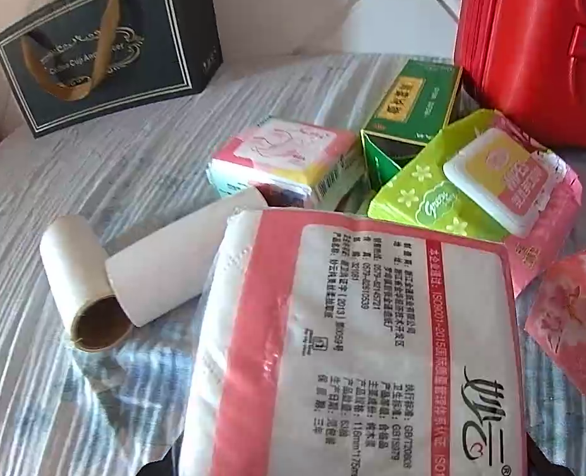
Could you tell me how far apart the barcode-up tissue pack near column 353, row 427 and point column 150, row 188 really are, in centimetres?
About 29.7 centimetres, straight-line.
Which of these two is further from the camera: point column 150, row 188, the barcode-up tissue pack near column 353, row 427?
It's point column 150, row 188.
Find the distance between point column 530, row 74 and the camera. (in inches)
The camera is 9.7 inches from point column 530, row 74.
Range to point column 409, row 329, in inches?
3.5 inches, roughly.
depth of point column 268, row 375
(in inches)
3.3 inches or so.
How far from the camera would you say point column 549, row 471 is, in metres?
About 0.064 metres from the camera.
